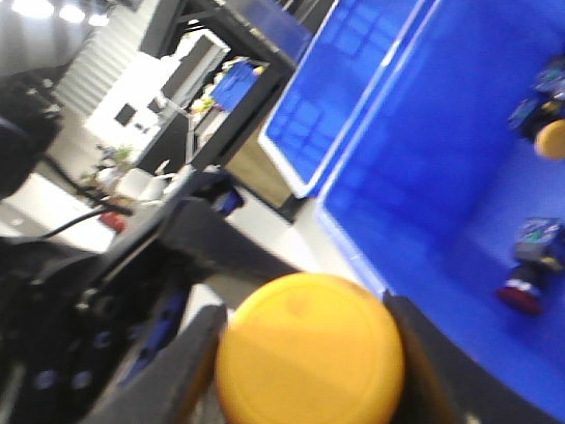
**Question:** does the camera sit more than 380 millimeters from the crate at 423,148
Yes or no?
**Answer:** Yes.

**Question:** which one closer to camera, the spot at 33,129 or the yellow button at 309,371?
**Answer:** The yellow button at 309,371.

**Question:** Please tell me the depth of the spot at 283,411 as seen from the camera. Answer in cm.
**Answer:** Approximately 9.1 centimeters.

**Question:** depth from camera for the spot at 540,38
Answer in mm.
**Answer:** Approximately 518 millimeters.

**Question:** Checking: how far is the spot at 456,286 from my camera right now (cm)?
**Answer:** Approximately 50.8 centimeters.

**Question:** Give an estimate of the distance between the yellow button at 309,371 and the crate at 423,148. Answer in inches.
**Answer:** Approximately 18.5 inches.

